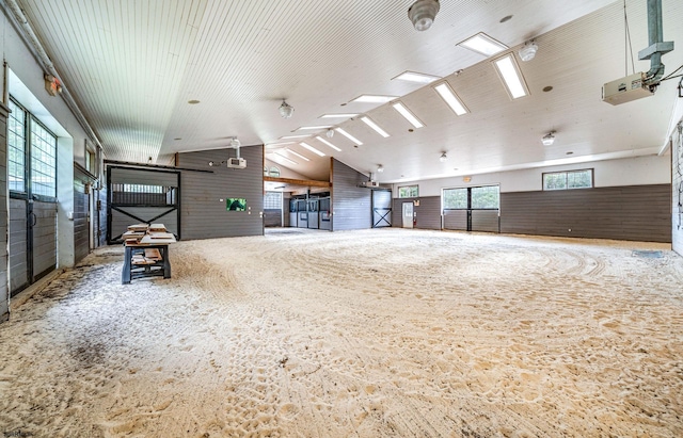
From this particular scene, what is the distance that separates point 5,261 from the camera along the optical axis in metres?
2.47

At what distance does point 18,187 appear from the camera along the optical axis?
128 inches

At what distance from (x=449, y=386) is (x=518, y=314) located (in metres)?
1.55

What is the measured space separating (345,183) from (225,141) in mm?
6971

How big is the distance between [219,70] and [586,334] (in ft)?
18.0

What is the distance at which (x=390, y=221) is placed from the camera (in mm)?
17203

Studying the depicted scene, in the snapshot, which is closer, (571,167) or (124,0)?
(124,0)

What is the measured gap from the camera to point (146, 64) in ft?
12.2

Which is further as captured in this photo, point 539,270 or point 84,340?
point 539,270

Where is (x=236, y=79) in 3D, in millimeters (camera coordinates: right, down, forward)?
(-1774, -2359, 4461)

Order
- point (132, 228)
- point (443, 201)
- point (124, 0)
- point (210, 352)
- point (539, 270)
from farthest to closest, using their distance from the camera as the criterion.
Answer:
1. point (443, 201)
2. point (132, 228)
3. point (539, 270)
4. point (124, 0)
5. point (210, 352)

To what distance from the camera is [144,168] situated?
894 cm

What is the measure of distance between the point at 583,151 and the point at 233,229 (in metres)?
13.1

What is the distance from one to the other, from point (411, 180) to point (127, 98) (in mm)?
13667

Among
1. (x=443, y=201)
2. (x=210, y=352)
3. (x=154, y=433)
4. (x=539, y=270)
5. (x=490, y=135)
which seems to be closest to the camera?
(x=154, y=433)

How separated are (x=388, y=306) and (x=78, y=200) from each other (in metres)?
6.41

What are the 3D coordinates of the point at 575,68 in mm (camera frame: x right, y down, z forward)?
(4804, -3086, 5422)

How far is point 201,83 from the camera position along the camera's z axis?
14.8ft

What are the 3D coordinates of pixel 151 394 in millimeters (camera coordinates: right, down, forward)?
(-1087, 1004, 1508)

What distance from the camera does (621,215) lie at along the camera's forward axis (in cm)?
929

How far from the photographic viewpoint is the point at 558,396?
58.7 inches

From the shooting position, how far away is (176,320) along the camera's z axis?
8.40ft

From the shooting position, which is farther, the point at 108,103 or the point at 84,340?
the point at 108,103
